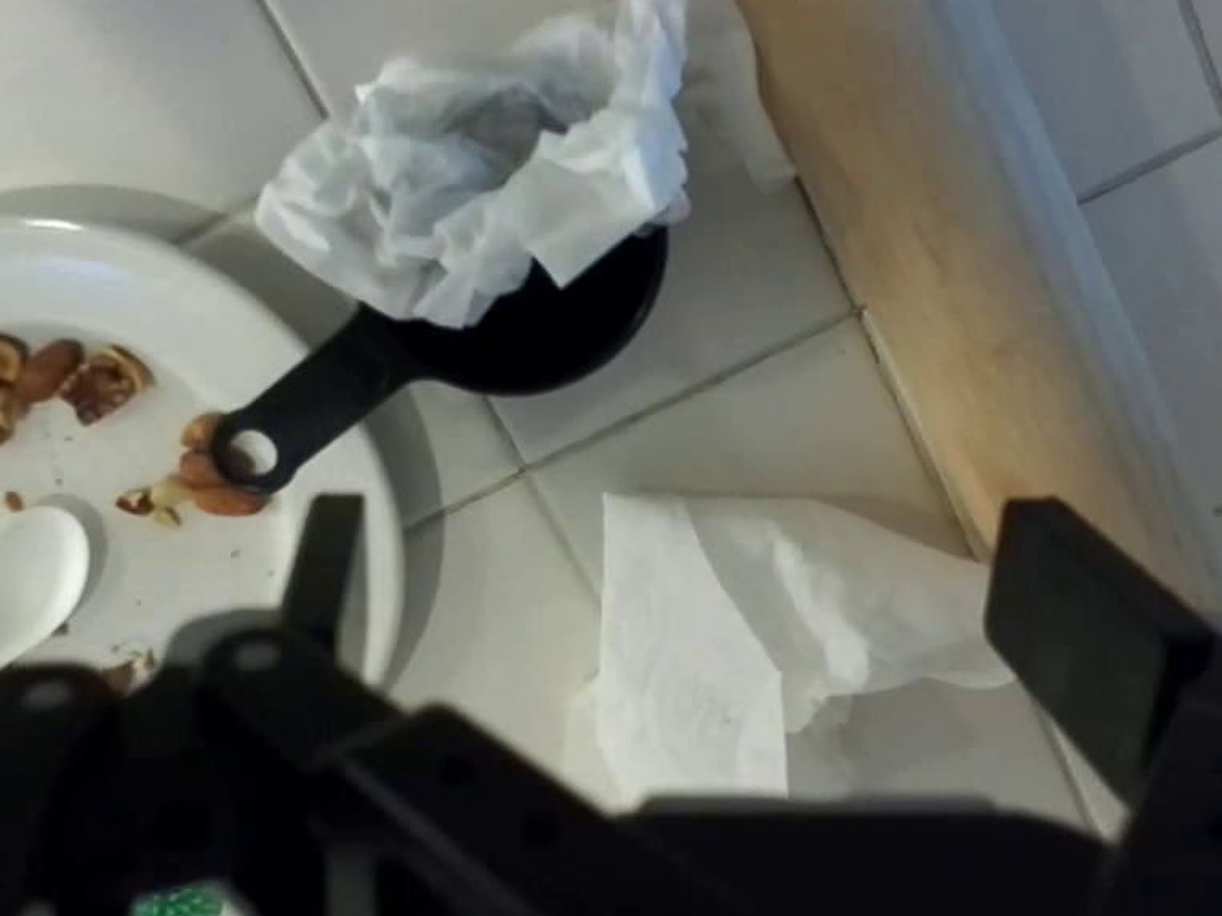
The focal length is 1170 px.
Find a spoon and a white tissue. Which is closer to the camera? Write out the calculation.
Spoon: at (16, 607), depth ≈ 37.1 cm
White tissue: at (442, 188), depth ≈ 27.6 cm
Comparison: 27.6 < 37.1
Answer: white tissue
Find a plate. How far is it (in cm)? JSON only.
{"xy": [31, 279], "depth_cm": 33.6}
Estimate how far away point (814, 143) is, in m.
0.30
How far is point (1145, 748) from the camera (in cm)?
12.7
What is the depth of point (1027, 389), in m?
0.30
